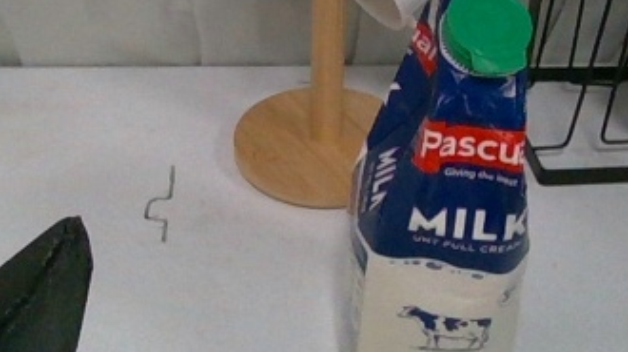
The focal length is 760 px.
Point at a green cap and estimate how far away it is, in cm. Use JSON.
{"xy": [490, 25], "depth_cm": 25.6}
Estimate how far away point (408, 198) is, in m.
0.277
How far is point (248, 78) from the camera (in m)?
0.614
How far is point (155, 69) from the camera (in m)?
0.623
